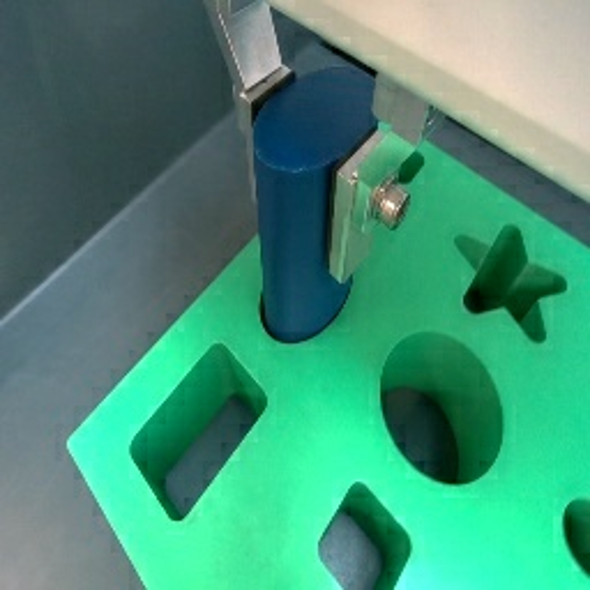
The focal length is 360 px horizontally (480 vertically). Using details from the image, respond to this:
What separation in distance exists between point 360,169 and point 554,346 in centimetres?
12.8

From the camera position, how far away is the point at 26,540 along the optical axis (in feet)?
0.585

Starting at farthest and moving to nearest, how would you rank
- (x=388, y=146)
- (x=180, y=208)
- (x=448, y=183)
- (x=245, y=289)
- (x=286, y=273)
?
(x=180, y=208), (x=448, y=183), (x=245, y=289), (x=286, y=273), (x=388, y=146)

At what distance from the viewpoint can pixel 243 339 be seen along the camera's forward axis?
0.171m

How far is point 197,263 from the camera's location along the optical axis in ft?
0.823

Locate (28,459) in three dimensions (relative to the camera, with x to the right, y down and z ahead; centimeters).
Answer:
(-14.2, 6.8, 19.5)

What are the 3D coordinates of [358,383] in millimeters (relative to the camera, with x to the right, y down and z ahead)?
(31, 29, 157)

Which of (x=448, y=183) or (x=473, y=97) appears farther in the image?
(x=448, y=183)

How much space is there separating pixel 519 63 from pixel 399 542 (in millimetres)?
133

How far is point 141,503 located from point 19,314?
0.161 m

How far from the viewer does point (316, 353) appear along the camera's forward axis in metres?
0.163

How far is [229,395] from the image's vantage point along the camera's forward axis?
204 millimetres

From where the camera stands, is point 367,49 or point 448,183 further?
point 448,183

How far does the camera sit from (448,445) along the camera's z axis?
0.195 meters

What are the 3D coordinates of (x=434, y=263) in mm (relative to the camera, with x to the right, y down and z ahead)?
(77, -12, 188)

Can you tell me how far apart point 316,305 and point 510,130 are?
0.092 metres

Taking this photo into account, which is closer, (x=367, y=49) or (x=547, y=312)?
(x=367, y=49)

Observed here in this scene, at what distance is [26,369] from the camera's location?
217 mm

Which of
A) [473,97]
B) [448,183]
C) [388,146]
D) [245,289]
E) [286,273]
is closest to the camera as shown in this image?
[473,97]

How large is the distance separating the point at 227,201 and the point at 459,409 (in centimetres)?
19.0

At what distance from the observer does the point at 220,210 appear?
0.272 m

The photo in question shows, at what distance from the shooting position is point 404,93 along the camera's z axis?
0.294 feet

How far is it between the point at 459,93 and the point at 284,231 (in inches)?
2.48
